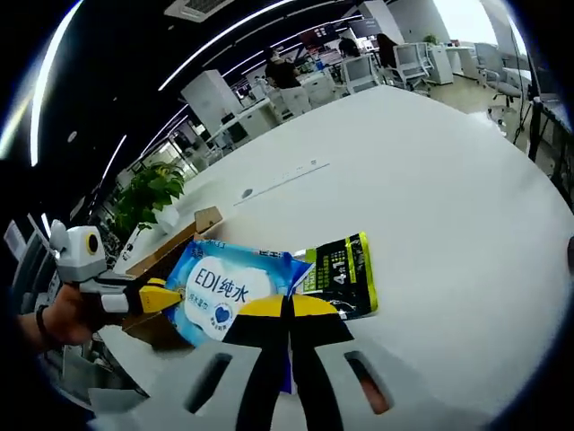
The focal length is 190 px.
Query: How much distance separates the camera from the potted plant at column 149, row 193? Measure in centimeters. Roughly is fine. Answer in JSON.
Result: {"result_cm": 59}
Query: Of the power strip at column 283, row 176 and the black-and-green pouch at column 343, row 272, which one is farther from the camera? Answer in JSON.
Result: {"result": "power strip"}
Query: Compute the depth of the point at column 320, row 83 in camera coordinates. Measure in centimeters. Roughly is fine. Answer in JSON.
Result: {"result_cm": 232}
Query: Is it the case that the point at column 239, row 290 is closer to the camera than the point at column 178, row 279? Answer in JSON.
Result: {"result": true}
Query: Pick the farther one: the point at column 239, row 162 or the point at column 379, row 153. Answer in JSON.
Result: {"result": "point at column 239, row 162"}
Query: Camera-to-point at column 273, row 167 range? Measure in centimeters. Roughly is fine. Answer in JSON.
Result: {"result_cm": 58}
